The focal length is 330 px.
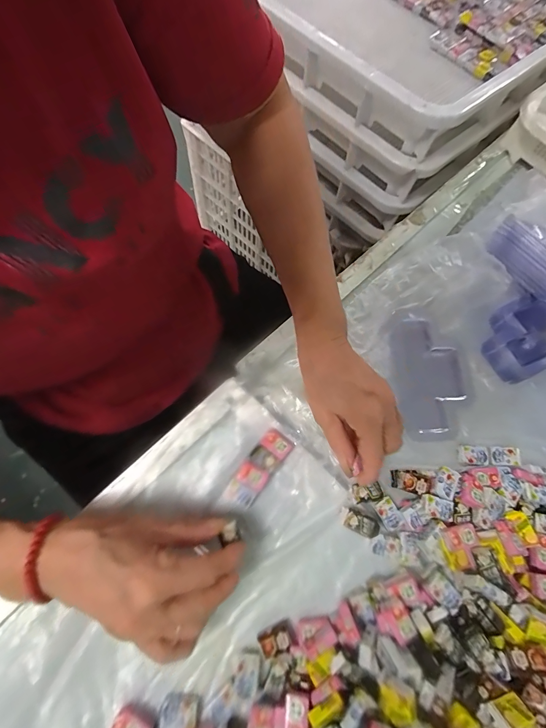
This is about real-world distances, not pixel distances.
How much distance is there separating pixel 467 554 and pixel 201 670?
0.774ft

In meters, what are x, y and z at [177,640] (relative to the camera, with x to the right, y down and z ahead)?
(-0.064, 0.184, 0.222)

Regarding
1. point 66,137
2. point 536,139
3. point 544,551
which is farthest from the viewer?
point 536,139

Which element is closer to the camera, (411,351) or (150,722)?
(150,722)

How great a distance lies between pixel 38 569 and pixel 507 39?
33.27 inches

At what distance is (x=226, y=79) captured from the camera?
0.22 m

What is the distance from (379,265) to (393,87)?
0.683 feet

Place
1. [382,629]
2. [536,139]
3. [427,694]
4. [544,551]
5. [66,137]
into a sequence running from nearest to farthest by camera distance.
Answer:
[66,137]
[427,694]
[382,629]
[544,551]
[536,139]

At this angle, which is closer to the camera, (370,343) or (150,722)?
(150,722)

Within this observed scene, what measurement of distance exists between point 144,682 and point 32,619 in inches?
3.83

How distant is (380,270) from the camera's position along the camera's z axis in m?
0.40

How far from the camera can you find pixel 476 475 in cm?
31.4

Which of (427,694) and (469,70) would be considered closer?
(427,694)

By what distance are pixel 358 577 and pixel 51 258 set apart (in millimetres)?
334

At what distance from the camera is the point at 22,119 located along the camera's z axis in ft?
0.51

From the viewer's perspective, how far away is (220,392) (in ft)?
1.09

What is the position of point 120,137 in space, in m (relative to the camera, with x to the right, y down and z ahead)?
(-0.086, -0.128, 0.189)

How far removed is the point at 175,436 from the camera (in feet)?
1.03

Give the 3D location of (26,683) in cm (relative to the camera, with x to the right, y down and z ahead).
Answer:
(-17.5, 22.6, 23.7)

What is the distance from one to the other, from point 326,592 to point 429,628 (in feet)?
0.26

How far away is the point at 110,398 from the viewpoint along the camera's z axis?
329 mm

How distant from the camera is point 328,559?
29.4cm

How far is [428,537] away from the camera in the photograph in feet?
0.93
